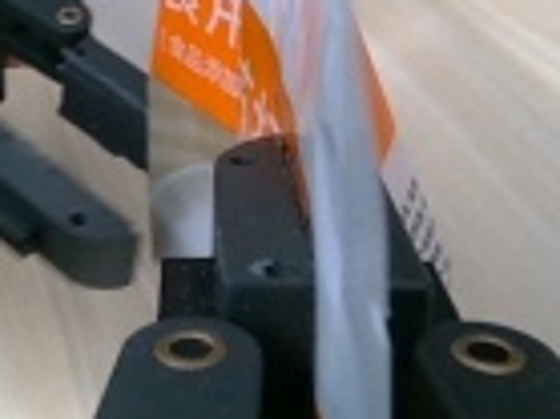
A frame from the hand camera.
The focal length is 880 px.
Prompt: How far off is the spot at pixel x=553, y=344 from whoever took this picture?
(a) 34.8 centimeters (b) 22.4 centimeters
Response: b

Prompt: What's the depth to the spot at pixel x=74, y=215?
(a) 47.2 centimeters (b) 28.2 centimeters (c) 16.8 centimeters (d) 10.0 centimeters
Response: c

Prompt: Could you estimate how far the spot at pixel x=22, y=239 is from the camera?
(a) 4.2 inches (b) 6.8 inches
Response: b

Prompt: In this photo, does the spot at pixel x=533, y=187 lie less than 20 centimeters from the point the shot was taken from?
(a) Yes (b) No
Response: b

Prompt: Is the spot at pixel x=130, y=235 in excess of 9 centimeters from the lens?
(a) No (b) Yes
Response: b

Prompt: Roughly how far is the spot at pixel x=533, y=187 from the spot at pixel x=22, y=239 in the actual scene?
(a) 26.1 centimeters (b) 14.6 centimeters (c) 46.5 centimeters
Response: b

